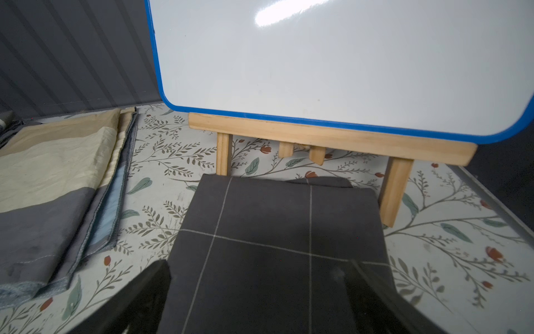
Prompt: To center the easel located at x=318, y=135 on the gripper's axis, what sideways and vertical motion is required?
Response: right by 0.045 m and up by 0.040 m

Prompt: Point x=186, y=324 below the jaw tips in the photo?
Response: yes

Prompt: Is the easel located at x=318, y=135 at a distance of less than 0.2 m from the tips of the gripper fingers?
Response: yes

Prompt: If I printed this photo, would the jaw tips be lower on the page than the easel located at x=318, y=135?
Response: yes

